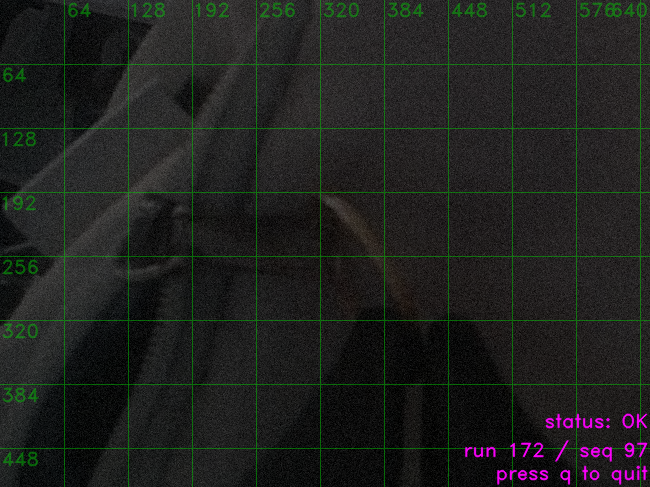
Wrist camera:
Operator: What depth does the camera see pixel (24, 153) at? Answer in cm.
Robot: 265.0
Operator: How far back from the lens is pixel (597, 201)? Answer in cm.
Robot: 11.8
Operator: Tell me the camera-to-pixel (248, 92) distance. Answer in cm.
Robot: 13.0
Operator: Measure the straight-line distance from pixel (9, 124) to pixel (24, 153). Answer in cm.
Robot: 14.4
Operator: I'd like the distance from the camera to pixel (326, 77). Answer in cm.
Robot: 12.6
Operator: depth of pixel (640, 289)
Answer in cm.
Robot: 11.5
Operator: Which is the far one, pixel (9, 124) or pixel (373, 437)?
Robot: pixel (9, 124)
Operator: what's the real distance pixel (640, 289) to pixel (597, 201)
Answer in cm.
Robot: 1.3
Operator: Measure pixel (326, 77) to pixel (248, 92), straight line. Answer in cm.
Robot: 1.2
